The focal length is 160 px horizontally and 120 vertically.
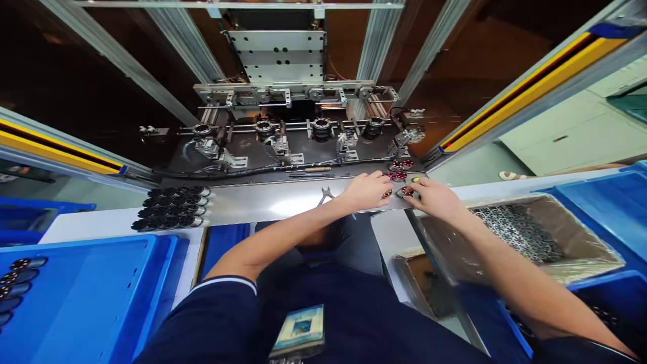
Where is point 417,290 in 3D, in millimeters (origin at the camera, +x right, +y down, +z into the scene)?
(490, 761, 848)

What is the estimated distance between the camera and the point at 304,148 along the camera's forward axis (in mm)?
562

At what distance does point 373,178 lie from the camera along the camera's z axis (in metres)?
0.380

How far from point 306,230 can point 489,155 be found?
2.285 metres

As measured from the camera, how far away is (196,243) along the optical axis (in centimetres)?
53.1

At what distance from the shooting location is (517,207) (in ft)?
1.879

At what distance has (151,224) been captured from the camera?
40.7 cm

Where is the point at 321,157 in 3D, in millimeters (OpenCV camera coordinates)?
(-17, -116, 537)

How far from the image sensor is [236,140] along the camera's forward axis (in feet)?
1.861

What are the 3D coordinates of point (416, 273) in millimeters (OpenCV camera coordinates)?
(510, 677, 894)

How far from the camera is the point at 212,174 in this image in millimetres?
459

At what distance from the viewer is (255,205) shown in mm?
1010

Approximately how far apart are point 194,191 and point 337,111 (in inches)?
66.37

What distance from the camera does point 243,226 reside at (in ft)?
3.158

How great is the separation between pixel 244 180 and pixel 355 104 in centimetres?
108.3
